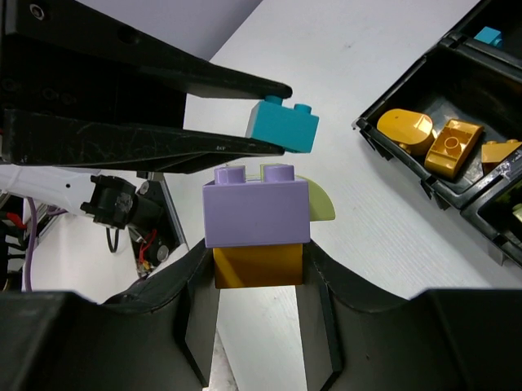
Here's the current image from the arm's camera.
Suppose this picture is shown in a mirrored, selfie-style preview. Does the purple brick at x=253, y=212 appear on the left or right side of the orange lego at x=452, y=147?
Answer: right
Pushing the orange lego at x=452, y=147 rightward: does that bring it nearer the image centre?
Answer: no
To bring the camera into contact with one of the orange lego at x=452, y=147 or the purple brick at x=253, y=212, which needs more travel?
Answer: the orange lego
